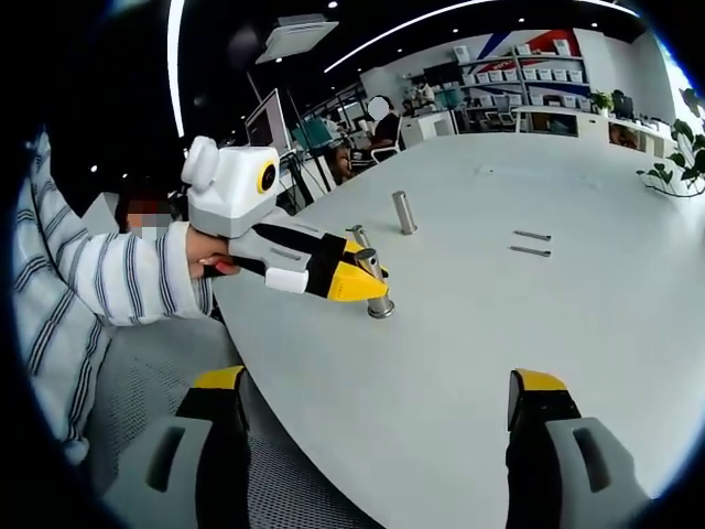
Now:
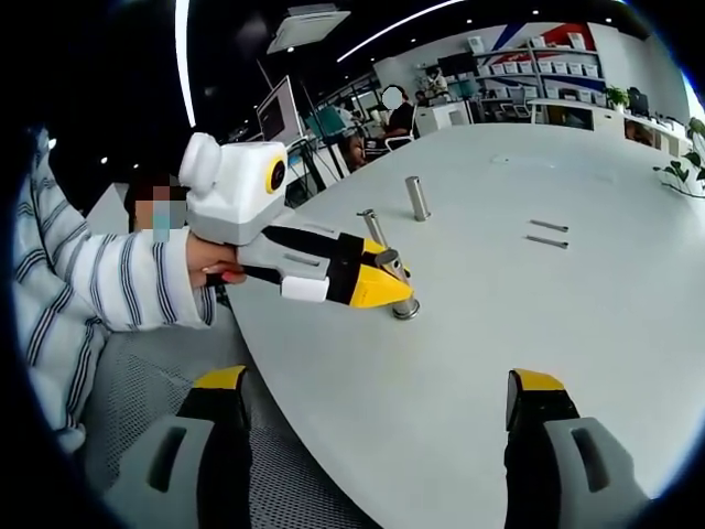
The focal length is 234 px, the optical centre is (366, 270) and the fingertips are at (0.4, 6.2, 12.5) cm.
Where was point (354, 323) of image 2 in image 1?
[334, 320]
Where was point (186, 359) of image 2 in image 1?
[182, 364]
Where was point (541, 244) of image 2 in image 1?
[524, 254]
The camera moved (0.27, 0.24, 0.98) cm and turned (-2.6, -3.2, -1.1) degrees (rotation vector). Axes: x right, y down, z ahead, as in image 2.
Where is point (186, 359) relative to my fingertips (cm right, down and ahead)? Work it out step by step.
In image 1: (182, 364)
Lens distortion: too large to triangulate
Estimated depth: about 19.7 cm
Right of the camera: about -20.9 cm
Down from the camera: about 10.4 cm
Offset = (right, down, depth) - fingertips = (-20.9, 10.4, 19.7) - (0.4, 6.2, 12.5) = (-21.3, 4.2, 7.2) cm
Between the fingers? no
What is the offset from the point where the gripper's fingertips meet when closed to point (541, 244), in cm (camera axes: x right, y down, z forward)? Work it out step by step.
In image 1: (524, 254)
Lens distortion: too large to triangulate
Estimated depth: about 20.7 cm
Right of the camera: about 19.5 cm
Down from the camera: about -2.8 cm
Offset = (right, down, depth) - fingertips = (19.5, -2.8, 20.7) - (0.4, 6.2, 12.5) = (19.1, -9.0, 8.2) cm
Between the fingers? no
